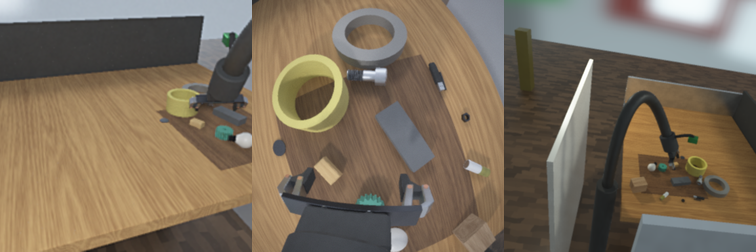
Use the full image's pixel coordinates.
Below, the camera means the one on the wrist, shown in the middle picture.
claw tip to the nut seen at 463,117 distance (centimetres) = 17.5
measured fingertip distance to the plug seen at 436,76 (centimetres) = 17.7
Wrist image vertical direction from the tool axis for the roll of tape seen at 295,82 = up
